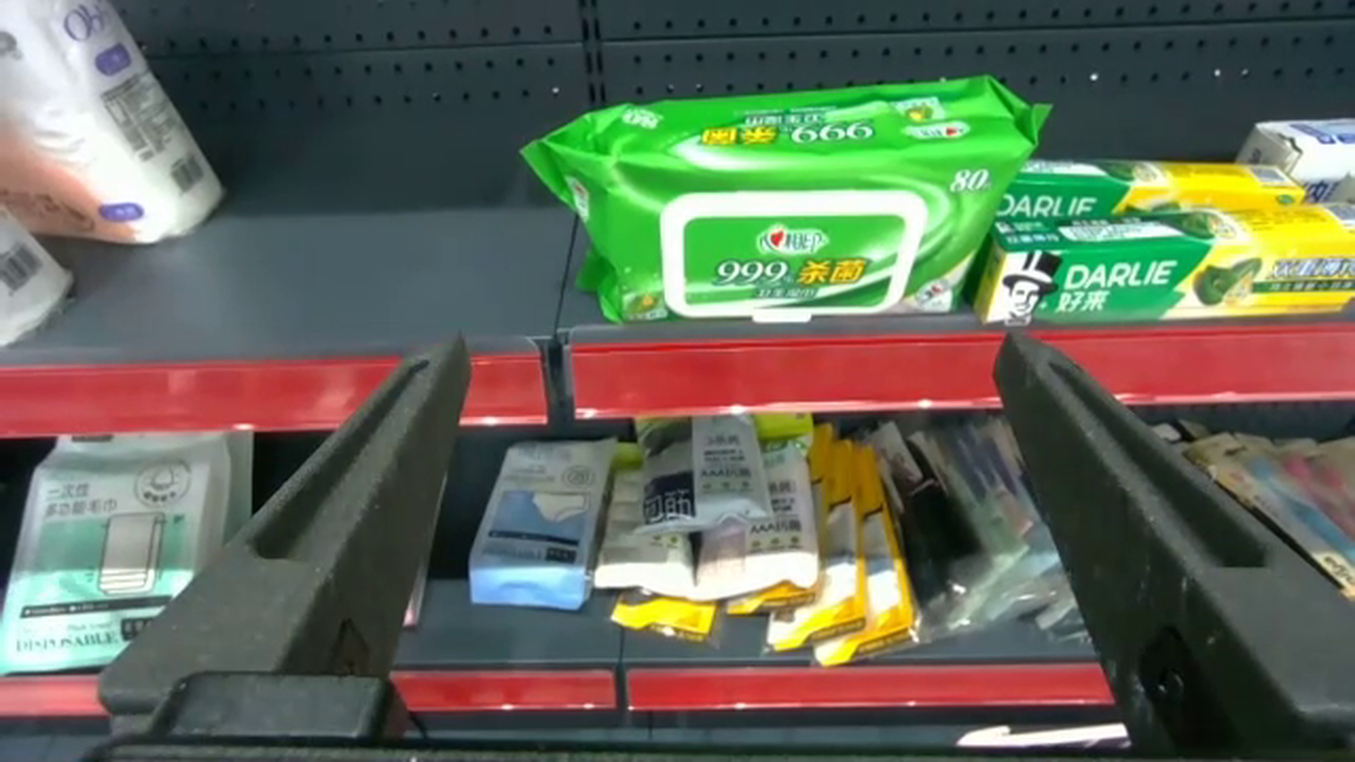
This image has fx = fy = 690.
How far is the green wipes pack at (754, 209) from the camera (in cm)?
32.6
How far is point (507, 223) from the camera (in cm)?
46.6
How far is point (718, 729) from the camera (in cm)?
76.6
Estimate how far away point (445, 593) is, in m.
0.738
